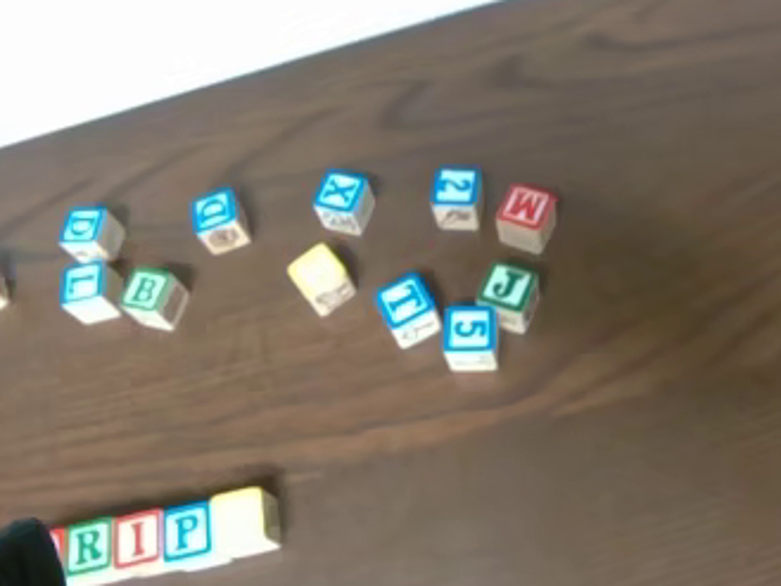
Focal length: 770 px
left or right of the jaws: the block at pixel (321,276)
left
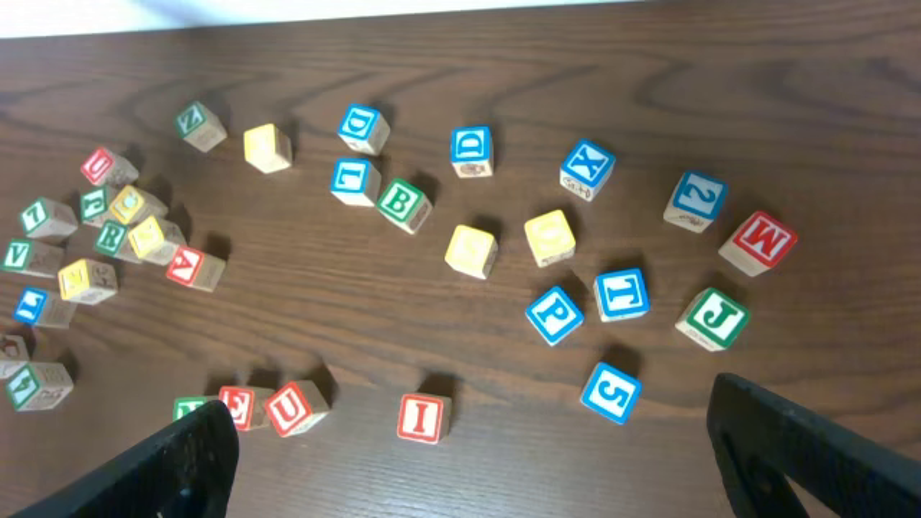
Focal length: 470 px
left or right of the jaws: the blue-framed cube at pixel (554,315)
right
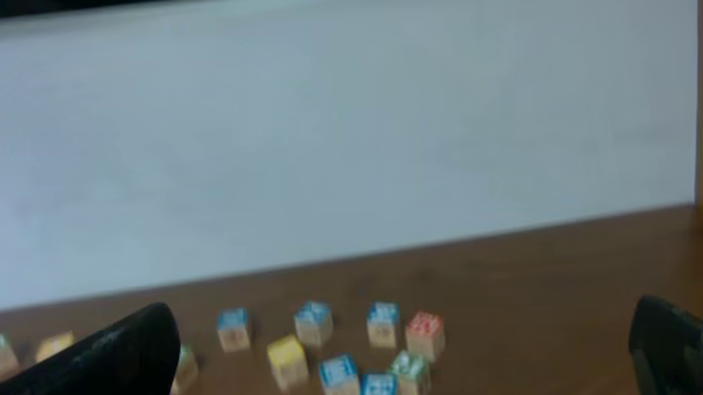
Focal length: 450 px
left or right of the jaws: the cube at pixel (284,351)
left
